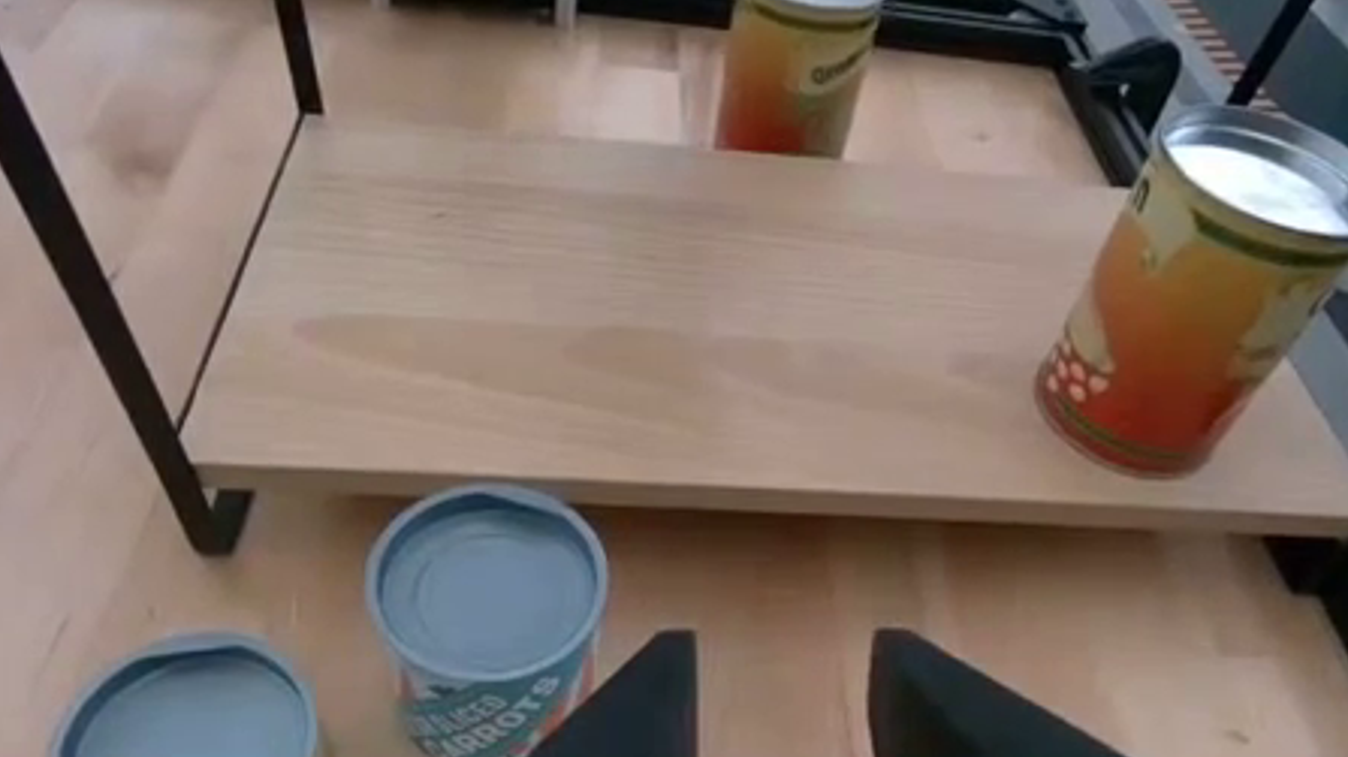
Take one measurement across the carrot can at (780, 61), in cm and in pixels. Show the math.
True size ≈ 5.9 cm
Edges: (728, 55), (860, 72)
Size in pixels = √((860 - 728)² + (72 - 55)²) = 133 px
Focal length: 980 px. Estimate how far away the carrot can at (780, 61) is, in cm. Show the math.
Distance = focal length · true size / size in pixels = 980 · 5.9 / 133 = 43.5 cm
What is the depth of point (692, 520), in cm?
35.9
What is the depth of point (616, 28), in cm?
58.4
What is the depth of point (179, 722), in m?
0.26
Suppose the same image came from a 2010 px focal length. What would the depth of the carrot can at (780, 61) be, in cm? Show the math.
Distance = focal length · true size / size in pixels = 2010 · 5.9 / 133 = 89.2 cm
